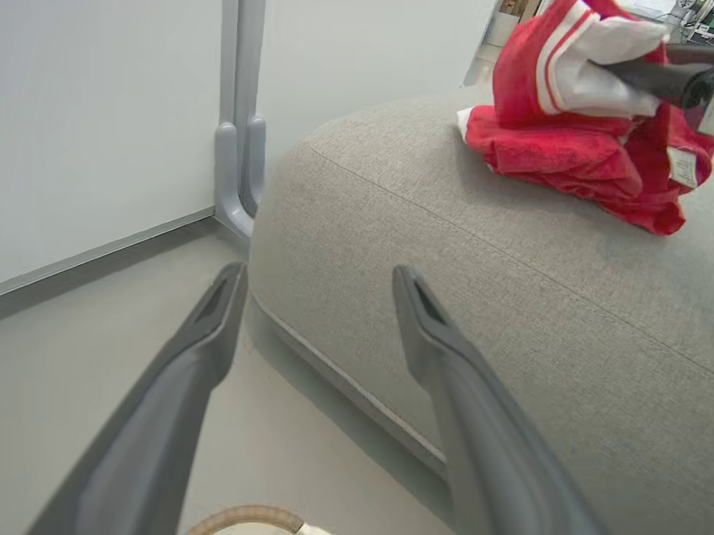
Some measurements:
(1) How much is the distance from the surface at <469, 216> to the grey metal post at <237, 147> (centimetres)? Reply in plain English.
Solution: Roughly 50.3 centimetres in a straight line.
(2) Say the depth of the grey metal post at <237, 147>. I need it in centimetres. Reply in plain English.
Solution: Roughly 67.4 centimetres.
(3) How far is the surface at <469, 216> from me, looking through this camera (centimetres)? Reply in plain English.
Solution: About 33.4 centimetres.
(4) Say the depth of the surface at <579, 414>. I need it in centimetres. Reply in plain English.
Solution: Looks like 29.4 centimetres.
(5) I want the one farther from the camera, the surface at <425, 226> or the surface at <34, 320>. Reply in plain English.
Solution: The surface at <34, 320> is further.
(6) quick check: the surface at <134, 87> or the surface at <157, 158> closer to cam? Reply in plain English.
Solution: I'd say the surface at <134, 87>.
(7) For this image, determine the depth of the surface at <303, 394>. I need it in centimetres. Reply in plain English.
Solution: Looks like 54.2 centimetres.
